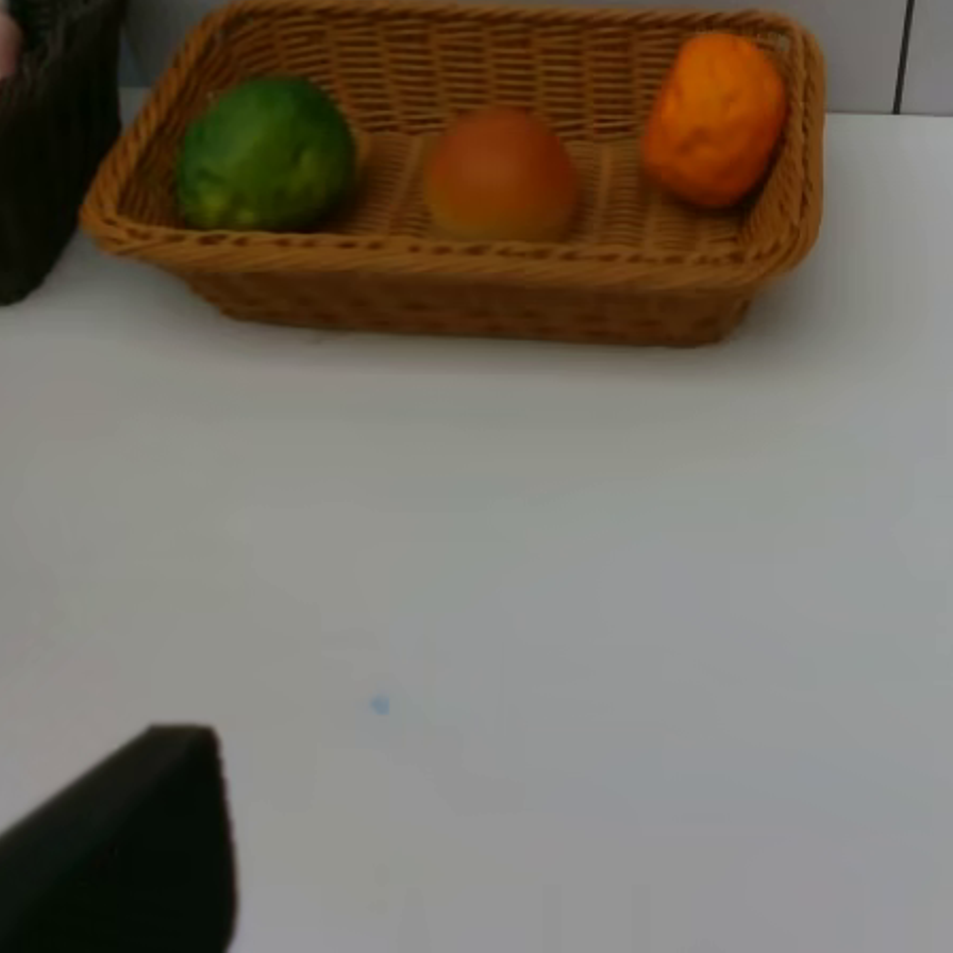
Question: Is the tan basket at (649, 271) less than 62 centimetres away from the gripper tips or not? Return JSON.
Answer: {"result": true}

